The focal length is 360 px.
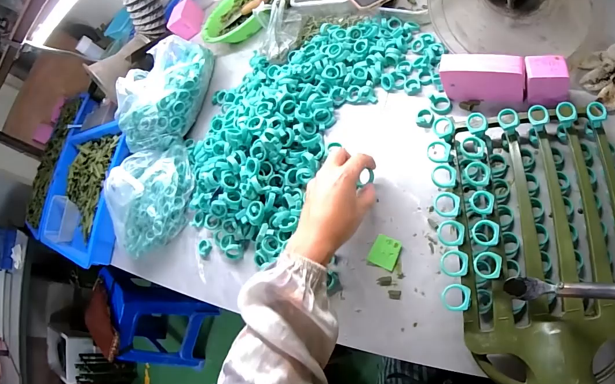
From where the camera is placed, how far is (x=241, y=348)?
0.334 m

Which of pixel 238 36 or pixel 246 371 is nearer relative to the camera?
pixel 246 371

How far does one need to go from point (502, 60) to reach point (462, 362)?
0.376 m

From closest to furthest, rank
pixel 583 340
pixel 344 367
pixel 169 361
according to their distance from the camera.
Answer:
1. pixel 583 340
2. pixel 344 367
3. pixel 169 361

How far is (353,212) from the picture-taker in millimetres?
392

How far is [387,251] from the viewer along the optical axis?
0.438m

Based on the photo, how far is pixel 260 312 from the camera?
1.103 ft

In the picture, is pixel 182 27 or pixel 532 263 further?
pixel 182 27

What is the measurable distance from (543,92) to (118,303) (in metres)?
1.410

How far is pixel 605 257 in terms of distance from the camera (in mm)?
267

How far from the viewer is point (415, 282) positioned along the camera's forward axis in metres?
0.407

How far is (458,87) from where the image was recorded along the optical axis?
43.8 centimetres

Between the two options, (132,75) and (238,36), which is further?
(238,36)

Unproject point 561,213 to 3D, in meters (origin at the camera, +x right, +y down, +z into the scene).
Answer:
(0.267, 0.014, 0.309)

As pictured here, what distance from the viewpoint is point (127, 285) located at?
1.212 metres

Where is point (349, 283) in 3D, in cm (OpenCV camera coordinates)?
(5.4, 11.9, 45.0)

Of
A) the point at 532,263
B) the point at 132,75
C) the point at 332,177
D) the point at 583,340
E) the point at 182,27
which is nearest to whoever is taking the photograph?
the point at 583,340

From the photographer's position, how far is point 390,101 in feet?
1.720

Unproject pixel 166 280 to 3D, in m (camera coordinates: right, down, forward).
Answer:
(-0.286, 0.158, 0.655)

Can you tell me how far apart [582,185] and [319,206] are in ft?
0.975

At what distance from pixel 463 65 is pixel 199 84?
0.504 m

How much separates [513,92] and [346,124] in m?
0.253

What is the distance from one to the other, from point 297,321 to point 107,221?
0.683 meters
